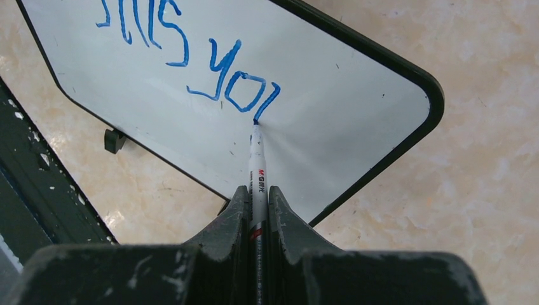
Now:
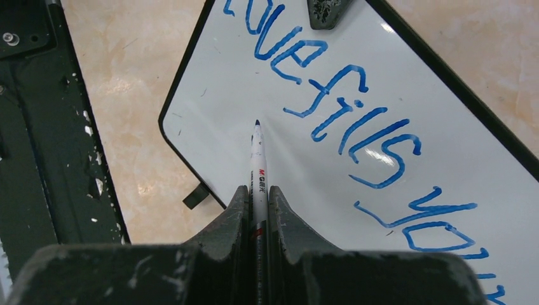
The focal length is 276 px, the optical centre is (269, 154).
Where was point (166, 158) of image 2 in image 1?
[88, 119]
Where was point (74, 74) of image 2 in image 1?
out of view
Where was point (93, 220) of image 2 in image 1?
[51, 187]
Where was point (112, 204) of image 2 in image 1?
[60, 171]
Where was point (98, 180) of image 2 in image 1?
[42, 155]
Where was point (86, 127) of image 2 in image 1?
[15, 113]
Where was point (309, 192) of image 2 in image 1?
[163, 97]
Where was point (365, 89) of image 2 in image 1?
out of view
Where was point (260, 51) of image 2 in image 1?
out of view
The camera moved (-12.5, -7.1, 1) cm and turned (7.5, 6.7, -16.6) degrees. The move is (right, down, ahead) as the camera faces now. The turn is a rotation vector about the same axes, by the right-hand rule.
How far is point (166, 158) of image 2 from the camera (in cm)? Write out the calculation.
In image 1: (88, 119)
Lens distortion: small
Corrected for the turn = (88, 119) rotated by (-7.5, -6.7, 16.6) degrees = (57, 95)
Shift in x = 57 − 166 = -109 px
Pixels from centre = 57 − 269 = -212 px
Depth = (focal length × move right − pixels from centre × move ahead) ÷ shift = (276 × (-12.5) − (-212) × 1) ÷ (-109) = (-3450 − (-212)) ÷ (-109) = -3238 ÷ (-109) = 29.7 cm
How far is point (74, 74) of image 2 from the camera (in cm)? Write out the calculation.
In image 1: out of view, so can't triangulate
Depth ≈ 29.3 cm
